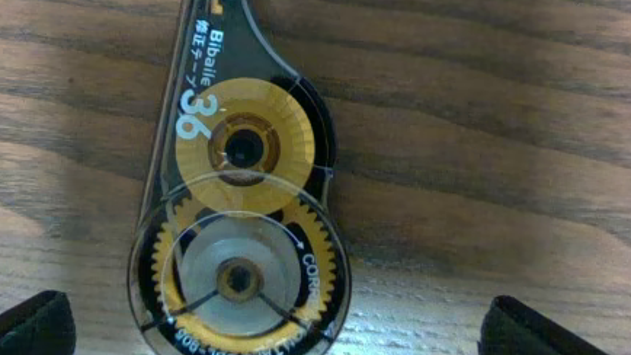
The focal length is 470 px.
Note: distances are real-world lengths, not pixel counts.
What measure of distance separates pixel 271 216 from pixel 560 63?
7.2cm

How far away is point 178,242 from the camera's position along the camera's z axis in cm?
9.6

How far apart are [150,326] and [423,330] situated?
6.2 cm

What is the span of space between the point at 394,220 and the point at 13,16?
3.92 inches

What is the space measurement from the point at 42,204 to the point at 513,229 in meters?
0.11

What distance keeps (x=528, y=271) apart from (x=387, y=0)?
0.07 meters

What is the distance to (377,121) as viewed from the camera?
4.23 inches

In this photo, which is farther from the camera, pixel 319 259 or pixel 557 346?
pixel 319 259

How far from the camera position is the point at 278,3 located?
0.339ft

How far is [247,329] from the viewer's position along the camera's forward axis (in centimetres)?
10.0

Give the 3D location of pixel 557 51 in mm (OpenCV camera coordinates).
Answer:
(53, -28, 107)

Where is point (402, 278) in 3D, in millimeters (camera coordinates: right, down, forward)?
(20, 23, 113)

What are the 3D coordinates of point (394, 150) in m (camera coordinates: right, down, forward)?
(0.018, -0.006, 0.109)

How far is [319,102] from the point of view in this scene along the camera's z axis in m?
0.10

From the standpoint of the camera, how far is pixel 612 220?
113mm

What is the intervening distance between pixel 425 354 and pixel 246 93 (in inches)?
2.89

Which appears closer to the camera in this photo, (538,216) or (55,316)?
(55,316)

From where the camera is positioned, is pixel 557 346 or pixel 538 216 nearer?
pixel 557 346

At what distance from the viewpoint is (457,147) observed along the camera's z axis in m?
0.11

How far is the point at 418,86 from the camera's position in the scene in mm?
107

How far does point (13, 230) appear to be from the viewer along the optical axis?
4.23 inches
